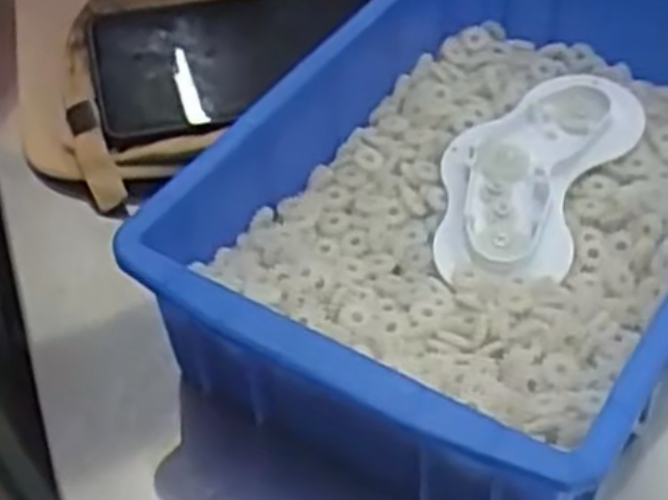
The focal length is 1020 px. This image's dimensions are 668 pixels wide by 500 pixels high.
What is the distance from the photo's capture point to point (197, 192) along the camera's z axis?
447 mm

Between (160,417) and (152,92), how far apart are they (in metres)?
0.722

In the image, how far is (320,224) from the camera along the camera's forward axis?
0.494 metres

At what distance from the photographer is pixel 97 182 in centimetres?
55.2

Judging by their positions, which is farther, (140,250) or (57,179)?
(57,179)

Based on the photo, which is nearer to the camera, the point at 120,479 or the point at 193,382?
the point at 193,382

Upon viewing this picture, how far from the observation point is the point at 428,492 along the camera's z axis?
410 millimetres

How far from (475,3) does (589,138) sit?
113 millimetres

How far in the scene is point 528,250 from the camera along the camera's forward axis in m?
0.463

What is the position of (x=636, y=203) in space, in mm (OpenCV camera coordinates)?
(141, -22, 476)

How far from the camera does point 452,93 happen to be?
54.6cm

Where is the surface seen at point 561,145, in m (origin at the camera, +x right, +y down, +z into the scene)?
(0.114, -0.052, 0.509)

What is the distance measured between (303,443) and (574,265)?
0.482 ft

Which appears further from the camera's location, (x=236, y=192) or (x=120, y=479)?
(x=120, y=479)

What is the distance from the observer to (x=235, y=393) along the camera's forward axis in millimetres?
440

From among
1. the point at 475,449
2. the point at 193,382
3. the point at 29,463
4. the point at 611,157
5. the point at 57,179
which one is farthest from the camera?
the point at 29,463

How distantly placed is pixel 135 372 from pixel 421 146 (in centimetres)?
77.5

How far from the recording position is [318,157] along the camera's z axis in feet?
1.667

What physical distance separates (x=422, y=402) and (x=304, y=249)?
0.149m

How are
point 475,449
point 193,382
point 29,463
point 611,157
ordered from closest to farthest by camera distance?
point 475,449, point 193,382, point 611,157, point 29,463

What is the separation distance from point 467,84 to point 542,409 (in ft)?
0.731

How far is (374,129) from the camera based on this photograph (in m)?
0.529

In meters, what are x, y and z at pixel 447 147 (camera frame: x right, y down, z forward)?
(0.058, -0.052, 0.517)
